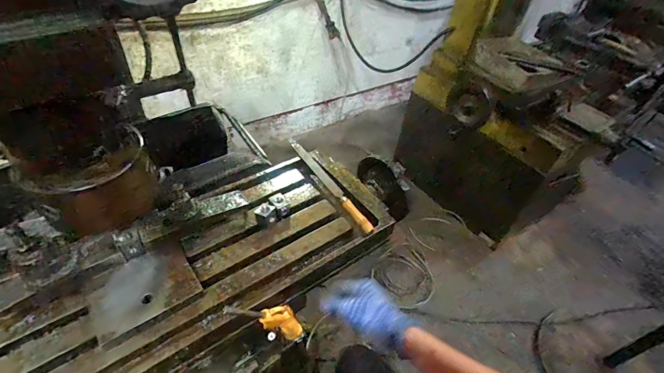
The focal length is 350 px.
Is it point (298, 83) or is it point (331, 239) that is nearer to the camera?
point (331, 239)

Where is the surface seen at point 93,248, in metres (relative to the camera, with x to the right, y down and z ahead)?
(-0.321, 0.084, 0.477)

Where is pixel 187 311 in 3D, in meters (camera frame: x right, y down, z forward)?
(-0.195, 0.168, 0.476)

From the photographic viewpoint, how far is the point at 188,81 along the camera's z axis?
1.333 ft

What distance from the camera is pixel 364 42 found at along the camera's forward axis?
212.5cm

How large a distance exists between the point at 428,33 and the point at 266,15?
105.7 centimetres

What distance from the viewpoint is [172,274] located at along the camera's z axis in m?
0.499

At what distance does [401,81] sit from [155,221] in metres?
2.061

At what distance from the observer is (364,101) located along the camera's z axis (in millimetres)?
2314

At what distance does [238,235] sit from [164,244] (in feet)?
0.358

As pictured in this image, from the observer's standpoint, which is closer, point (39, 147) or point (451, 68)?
point (39, 147)

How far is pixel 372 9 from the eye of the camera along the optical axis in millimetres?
1941

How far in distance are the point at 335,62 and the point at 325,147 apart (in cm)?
60.0

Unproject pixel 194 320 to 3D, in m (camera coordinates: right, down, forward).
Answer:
(-0.185, 0.180, 0.475)

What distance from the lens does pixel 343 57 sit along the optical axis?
1983 millimetres

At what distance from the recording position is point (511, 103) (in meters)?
1.105

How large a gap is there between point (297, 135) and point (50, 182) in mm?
1885

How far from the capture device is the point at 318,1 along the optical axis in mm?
1689

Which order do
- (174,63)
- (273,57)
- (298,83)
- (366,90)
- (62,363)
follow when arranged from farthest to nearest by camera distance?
(366,90) > (298,83) > (273,57) > (174,63) > (62,363)

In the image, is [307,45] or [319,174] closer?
[319,174]

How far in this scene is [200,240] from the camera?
21.71 inches

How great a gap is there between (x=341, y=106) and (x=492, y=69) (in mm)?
1186

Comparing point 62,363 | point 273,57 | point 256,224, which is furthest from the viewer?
point 273,57
